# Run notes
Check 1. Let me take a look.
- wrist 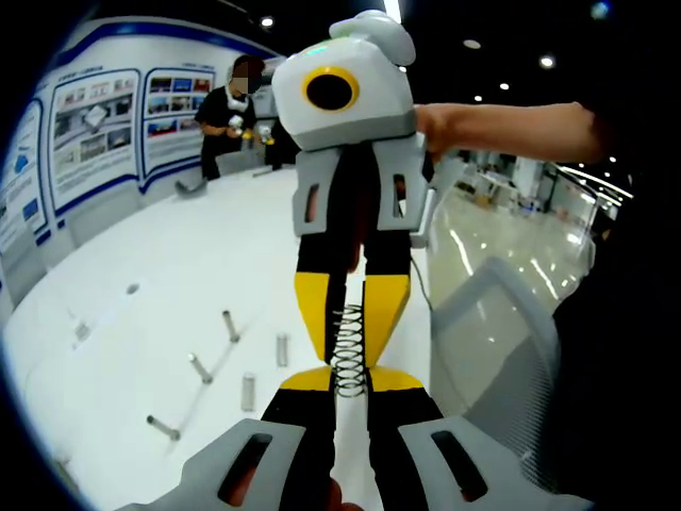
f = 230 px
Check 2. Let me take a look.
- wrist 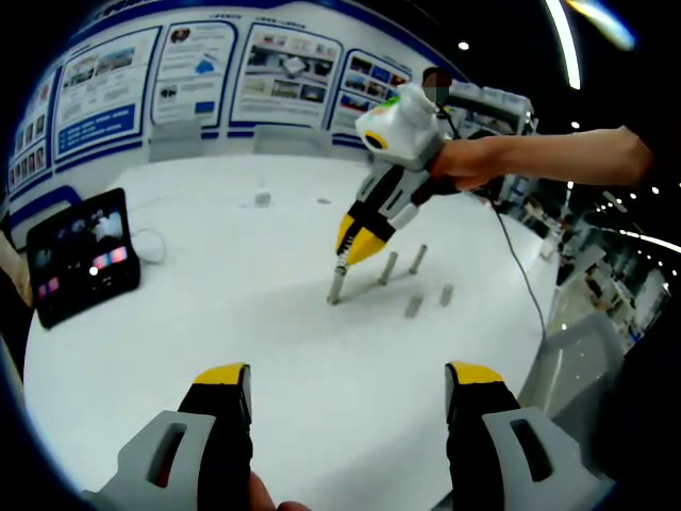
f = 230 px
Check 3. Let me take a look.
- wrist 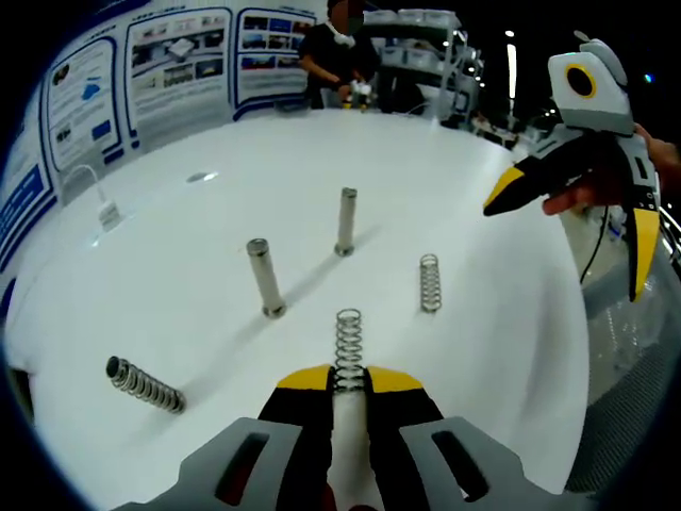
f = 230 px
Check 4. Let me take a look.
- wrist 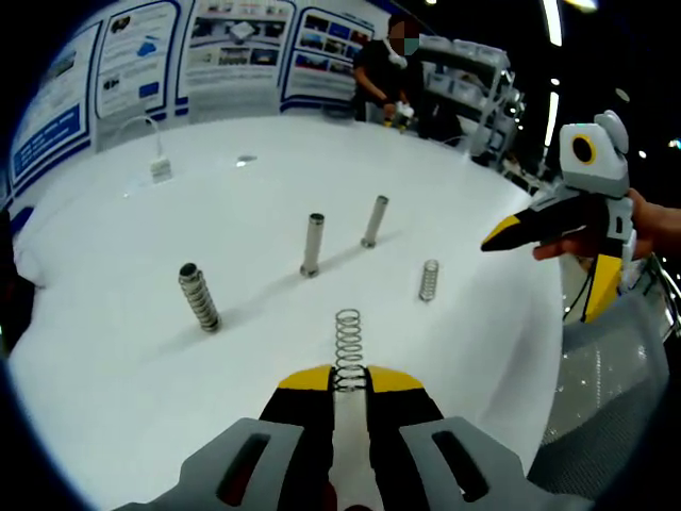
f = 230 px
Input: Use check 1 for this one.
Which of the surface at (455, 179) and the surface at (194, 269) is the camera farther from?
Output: The surface at (455, 179)
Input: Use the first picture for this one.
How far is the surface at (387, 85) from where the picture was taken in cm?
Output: Around 8 centimetres
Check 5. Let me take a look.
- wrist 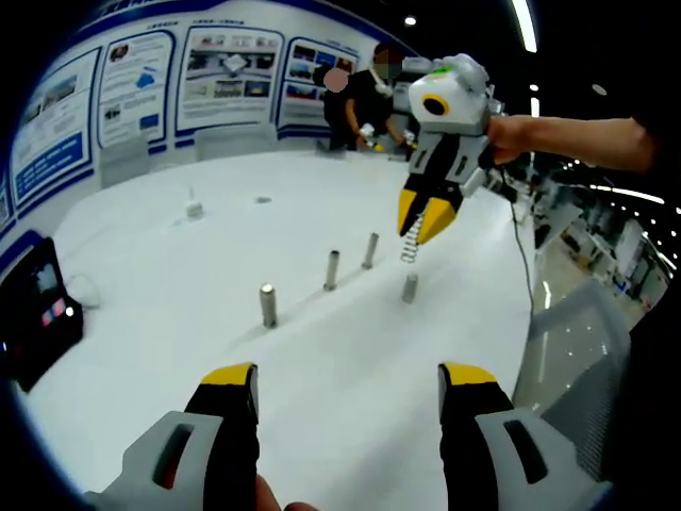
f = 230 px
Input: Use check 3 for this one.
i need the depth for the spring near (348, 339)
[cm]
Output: Around 14 centimetres
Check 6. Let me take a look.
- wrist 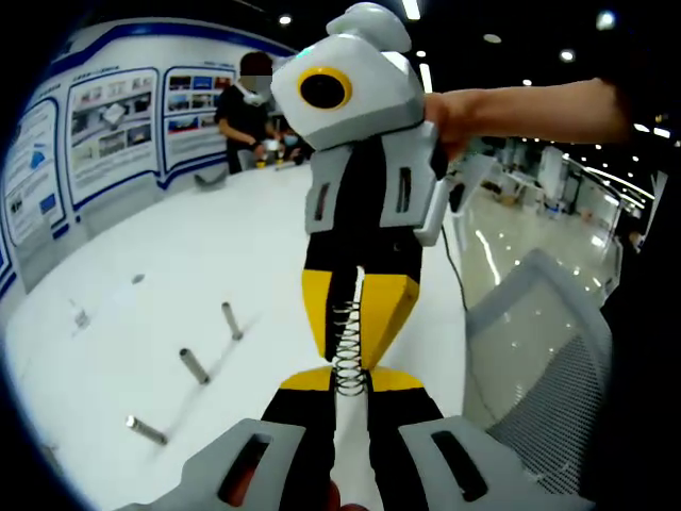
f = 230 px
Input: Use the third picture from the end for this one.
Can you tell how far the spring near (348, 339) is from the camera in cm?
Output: Around 16 centimetres
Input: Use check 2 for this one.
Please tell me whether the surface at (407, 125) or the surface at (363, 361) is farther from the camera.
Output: The surface at (363, 361)
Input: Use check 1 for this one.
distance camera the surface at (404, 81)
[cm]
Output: Around 9 centimetres
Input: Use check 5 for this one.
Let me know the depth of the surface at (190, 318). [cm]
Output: Around 21 centimetres
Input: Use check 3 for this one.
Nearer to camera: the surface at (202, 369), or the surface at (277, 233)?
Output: The surface at (202, 369)
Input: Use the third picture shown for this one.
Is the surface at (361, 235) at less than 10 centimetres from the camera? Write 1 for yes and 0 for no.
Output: 0
